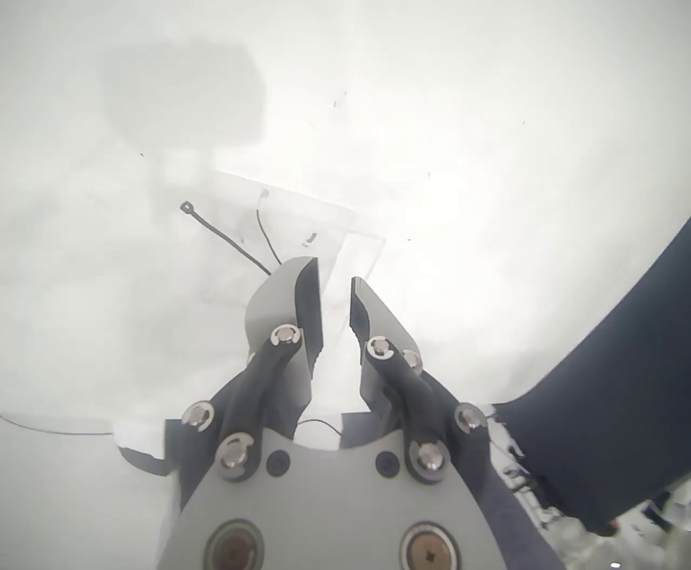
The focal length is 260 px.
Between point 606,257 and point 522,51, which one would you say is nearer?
point 522,51

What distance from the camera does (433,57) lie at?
13.5 cm

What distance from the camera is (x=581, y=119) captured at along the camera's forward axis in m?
0.18

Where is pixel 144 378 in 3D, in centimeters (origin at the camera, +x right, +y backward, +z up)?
(-15.1, -19.7, -7.3)

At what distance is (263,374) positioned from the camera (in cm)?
7.8

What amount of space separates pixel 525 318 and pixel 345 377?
24.0 centimetres

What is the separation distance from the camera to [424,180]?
175 mm

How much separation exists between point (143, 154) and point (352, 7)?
0.12 meters

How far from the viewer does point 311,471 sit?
0.180 ft

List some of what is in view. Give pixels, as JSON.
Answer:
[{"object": "clear plastic tray", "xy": [324, 226]}]

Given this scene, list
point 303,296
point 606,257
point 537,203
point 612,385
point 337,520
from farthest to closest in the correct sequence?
point 612,385 > point 606,257 > point 537,203 > point 303,296 > point 337,520

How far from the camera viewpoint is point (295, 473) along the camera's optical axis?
55 mm

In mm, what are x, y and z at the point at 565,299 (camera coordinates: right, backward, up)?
(301, -324, -18)

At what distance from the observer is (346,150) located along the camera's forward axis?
0.15 m

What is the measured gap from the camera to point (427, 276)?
0.23 meters

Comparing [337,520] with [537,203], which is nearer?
[337,520]

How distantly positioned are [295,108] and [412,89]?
0.223 feet

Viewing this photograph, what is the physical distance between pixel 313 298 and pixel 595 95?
260 mm
